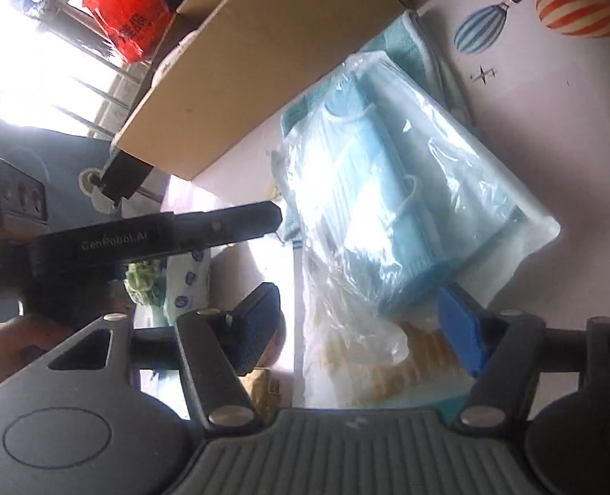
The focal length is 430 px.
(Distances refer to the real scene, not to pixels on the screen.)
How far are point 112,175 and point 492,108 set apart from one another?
116.7 cm

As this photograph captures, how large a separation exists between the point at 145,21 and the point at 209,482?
1.584m

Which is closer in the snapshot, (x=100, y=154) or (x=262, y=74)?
(x=262, y=74)

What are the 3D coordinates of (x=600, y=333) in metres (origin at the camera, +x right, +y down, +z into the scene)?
(0.064, 0.021, 0.078)

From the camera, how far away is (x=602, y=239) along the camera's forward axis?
0.516ft

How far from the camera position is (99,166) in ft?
5.425

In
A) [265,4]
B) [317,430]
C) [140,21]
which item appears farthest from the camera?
[140,21]

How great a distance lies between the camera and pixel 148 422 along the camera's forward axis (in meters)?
0.063

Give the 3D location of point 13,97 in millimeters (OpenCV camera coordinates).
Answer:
(-1339, -617, 1517)

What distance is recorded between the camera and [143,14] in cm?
128.5

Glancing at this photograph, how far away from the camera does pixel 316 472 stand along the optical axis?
56 millimetres

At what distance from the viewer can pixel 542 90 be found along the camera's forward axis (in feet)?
0.668

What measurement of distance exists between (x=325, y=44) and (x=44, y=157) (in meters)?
1.589

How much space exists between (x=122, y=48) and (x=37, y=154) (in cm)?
57.3

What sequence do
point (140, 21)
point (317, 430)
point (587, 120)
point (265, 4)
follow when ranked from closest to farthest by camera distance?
point (317, 430) < point (587, 120) < point (265, 4) < point (140, 21)

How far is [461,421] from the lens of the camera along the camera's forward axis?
62 mm

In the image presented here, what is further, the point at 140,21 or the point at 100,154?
the point at 100,154

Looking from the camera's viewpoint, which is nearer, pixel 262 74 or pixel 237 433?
pixel 237 433

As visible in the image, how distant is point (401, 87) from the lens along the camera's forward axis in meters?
0.232

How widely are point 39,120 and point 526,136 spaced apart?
1.980m

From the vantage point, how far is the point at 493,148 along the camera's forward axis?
220 millimetres

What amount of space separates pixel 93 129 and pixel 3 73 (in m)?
0.550

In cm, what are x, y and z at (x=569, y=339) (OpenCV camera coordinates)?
(5.9, 2.3, 8.3)
